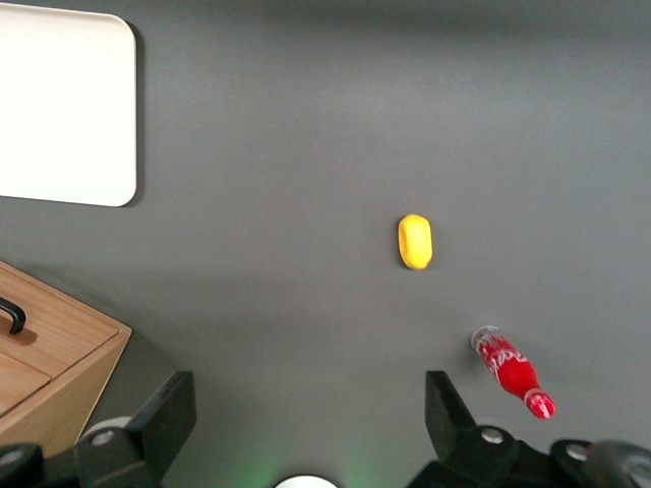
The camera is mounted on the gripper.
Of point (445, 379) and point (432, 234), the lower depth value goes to point (445, 379).
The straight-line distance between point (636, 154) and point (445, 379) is 25 inches.
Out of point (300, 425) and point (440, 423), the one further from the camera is point (300, 425).
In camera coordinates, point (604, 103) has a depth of 22 inches.
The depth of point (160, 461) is 5 inches.
